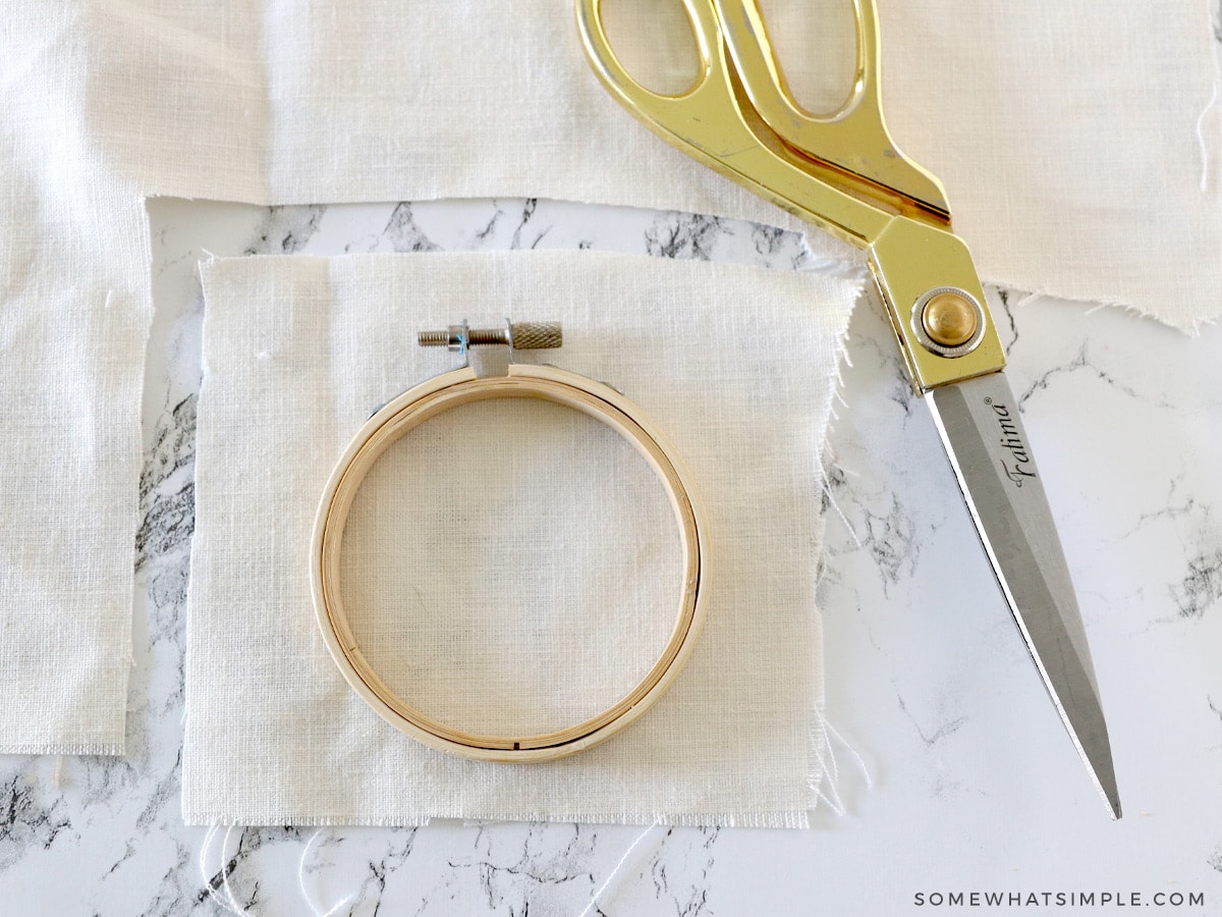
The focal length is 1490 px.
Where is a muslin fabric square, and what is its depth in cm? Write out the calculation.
Pixel: (511, 540)
Edges: (193, 585), (819, 501)
Size in the image = √((819 - 193)² + (585 - 501)²) = 632 px
Physical size ≈ 16.8 cm
Depth = focal length × physical size / size in the image = 1490 × 16.8 / 632 = 39.6 cm
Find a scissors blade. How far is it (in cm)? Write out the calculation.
Pixel: (1025, 555)
Edges: (963, 383), (1117, 815)
Size in the image = √((1117 - 963)² + (815 - 383)²) = 459 px
Physical size ≈ 11.6 cm
Depth = focal length × physical size / size in the image = 1490 × 11.6 / 459 = 37.7 cm
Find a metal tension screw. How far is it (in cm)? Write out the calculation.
Pixel: (496, 336)
Edges: (417, 338), (561, 334)
Size in the image = √((561 - 417)² + (338 - 334)²) = 144 px
Physical size ≈ 3.7 cm
Depth = focal length × physical size / size in the image = 1490 × 3.7 / 144 = 38.3 cm
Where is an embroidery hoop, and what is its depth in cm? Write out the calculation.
Pixel: (417, 416)
Edges: (464, 346), (560, 757)
Size in the image = √((560 - 464)² + (757 - 346)²) = 422 px
Physical size ≈ 10.8 cm
Depth = focal length × physical size / size in the image = 1490 × 10.8 / 422 = 38.1 cm
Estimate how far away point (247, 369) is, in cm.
40.0
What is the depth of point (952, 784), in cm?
39.4
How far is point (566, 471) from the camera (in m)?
0.40
